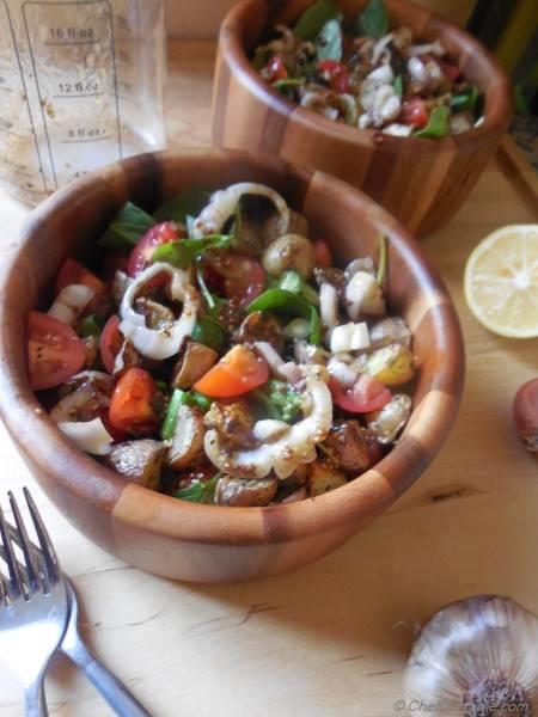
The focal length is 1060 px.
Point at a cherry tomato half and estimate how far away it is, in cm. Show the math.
Position in the image: (52, 351)
Endpoints: (46, 314), (57, 385)
Size in the image = √((57 − 46)² + (385 − 314)²) = 72 px
Physical size ≈ 2.9 cm
Distance from the camera = focal length × physical size ÷ size in the image = 1060 × 2.9 ÷ 72 = 42.7 cm
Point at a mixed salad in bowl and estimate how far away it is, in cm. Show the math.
Position in the image: (225, 351)
Endpoints: (31, 319), (408, 384)
Size in the image = √((408 − 31)² + (384 − 319)²) = 383 px
Physical size ≈ 16.0 cm
Distance from the camera = focal length × physical size ÷ size in the image = 1060 × 16.0 ÷ 383 = 44.3 cm
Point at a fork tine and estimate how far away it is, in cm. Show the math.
Position in the image: (25, 547)
Endpoints: (10, 490), (36, 589)
Size in the image = √((36 − 10)² + (589 − 490)²) = 102 px
Physical size ≈ 3.9 cm
Distance from the camera = focal length × physical size ÷ size in the image = 1060 × 3.9 ÷ 102 = 40.5 cm
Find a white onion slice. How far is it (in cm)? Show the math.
Position in the image: (161, 336)
Endpoints: (146, 355), (175, 268)
Size in the image = √((175 − 146)² + (355 − 268)²) = 92 px
Physical size ≈ 3.8 cm
Distance from the camera = focal length × physical size ÷ size in the image = 1060 × 3.8 ÷ 92 = 43.8 cm
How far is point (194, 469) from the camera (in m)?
0.421
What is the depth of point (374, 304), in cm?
47.3
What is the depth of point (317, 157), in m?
0.505
